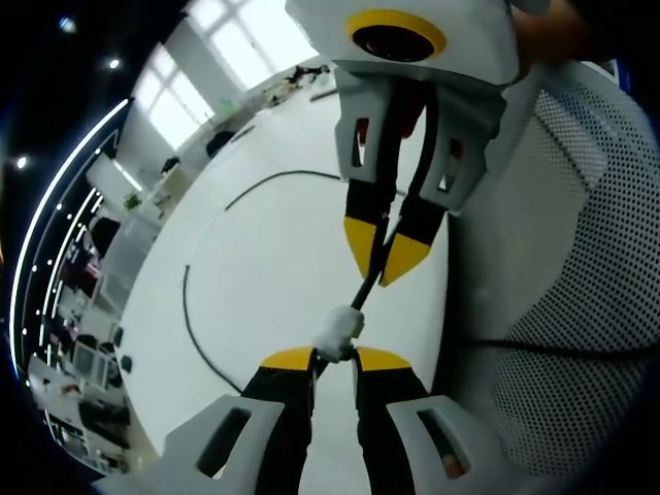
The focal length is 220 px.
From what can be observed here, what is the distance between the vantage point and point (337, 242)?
312 mm

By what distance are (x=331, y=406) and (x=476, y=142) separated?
25.2cm

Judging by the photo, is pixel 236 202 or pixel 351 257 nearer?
pixel 351 257

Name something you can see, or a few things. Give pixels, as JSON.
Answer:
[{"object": "black cable", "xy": [370, 281]}, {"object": "white cable gland", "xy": [338, 327]}]

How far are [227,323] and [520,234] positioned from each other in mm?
425

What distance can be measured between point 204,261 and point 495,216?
1.830 feet

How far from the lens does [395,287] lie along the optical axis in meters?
0.24

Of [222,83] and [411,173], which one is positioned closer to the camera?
[411,173]

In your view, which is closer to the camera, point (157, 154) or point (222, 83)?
point (222, 83)

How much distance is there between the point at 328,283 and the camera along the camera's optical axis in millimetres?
282

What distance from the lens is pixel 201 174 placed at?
0.99 m

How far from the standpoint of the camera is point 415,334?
201 millimetres

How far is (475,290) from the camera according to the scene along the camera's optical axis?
189 millimetres

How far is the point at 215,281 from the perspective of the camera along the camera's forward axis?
39.3cm

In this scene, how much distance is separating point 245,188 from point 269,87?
3.688ft

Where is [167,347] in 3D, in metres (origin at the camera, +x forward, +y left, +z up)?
(0.355, 0.381, -0.224)

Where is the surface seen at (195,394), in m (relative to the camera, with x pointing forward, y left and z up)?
(0.259, 0.241, -0.252)

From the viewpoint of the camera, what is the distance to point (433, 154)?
0.08 meters
